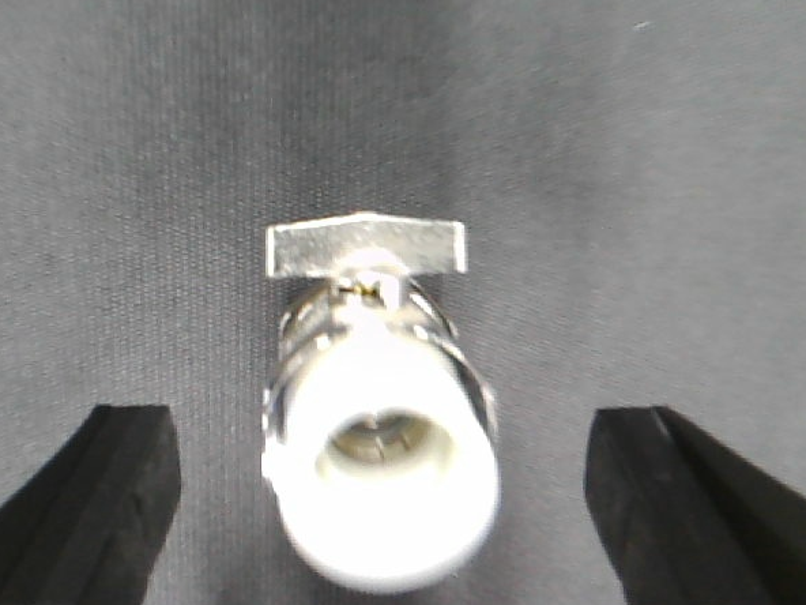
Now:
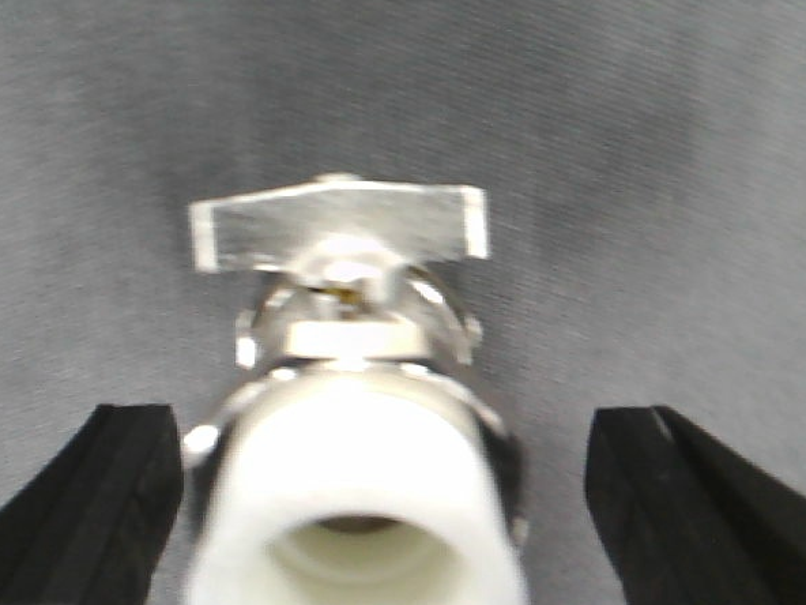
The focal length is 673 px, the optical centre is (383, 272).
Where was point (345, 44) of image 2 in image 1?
[360, 124]
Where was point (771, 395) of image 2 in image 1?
[679, 403]
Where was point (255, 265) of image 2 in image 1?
[303, 271]
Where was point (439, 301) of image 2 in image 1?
[429, 311]
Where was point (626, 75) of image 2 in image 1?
[564, 155]
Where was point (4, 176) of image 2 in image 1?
[89, 214]
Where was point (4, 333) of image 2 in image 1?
[73, 340]
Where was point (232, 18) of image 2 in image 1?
[277, 102]
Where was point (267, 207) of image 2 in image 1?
[314, 231]
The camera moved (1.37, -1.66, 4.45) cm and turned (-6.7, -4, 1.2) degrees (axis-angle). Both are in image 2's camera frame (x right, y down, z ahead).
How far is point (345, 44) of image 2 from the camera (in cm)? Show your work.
In image 1: (360, 124)
Lens distortion: small
Without the rotation = (360, 124) rotated by (6.7, 4, -1.2) degrees = (403, 39)
Parallax in x = 403 − 345 = 58 px
Pixels from centre = 403 − 383 = 20 px
Depth = (focal length × move right − pixels from centre × move ahead) / parallax = (673 × 1.37 − 20 × 4.45) / 58 = (922.01 − 89) / 58 = 833.01 / 58 = 14.4 cm
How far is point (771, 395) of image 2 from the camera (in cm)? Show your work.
In image 1: (679, 403)
Lens distortion: small
Without the rotation = (679, 403) rotated by (6.7, 4, -1.2) degrees = (734, 319)
Parallax in y = 319 − 395 = -76 px
Pixels from centre = 319 − 272 = 47 px
Depth = (focal length × move down − pixels from centre × move ahead) / parallax = (673 × (-1.66) − 47 × 4.45) / (-76) = (-1117.18 − 209.15) / (-76) = -1326.33 / (-76) = 17.5 cm
